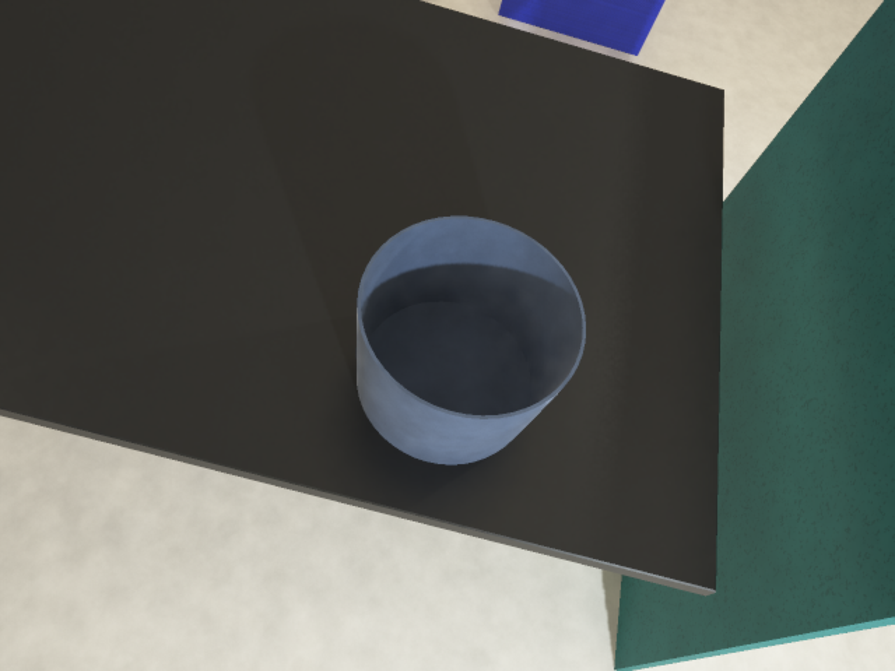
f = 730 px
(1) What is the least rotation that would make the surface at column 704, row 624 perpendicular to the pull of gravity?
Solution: Approximately 90°.
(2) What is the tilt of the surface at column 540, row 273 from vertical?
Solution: Approximately 3°.
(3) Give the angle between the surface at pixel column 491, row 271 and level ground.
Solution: Approximately 87°.
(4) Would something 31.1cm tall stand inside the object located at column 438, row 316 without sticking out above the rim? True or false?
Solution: False.
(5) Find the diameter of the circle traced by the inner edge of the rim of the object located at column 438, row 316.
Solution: Approximately 24.2cm.
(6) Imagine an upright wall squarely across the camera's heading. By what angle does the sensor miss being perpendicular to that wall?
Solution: Approximately 30°.
